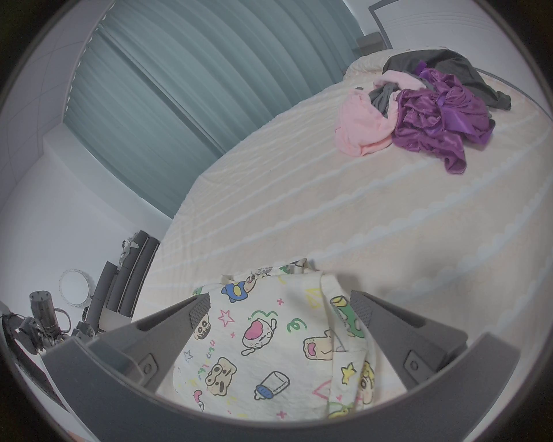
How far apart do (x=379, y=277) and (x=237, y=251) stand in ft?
0.831

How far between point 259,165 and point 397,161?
42.9 cm

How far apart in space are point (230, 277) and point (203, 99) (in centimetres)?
152.4

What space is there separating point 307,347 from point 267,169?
44.5 centimetres

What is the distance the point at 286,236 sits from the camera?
24.8 centimetres

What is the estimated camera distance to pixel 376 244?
0.157m

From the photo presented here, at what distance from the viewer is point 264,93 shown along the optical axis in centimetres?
102.3

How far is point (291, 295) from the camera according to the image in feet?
0.449

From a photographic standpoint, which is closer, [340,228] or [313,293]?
[313,293]

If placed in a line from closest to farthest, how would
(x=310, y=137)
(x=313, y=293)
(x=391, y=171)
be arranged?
(x=313, y=293), (x=391, y=171), (x=310, y=137)

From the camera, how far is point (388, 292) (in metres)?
0.121

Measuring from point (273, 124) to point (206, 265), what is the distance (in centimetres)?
88.0

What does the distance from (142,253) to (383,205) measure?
8.378 feet

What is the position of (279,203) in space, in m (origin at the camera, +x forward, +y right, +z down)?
(0.310, 0.008, -0.038)

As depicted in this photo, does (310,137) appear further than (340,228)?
Yes

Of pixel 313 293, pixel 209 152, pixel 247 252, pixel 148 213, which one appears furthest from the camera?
pixel 148 213

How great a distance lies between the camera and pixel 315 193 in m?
0.266

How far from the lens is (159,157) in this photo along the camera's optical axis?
1390mm

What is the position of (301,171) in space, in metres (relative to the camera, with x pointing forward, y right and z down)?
(0.334, 0.059, -0.116)

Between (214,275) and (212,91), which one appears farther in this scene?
(212,91)

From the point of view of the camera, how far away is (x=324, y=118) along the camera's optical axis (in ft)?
1.463

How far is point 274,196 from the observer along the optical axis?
33.8cm

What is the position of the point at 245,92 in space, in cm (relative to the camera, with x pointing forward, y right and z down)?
(101.3, -26.1, -109.7)
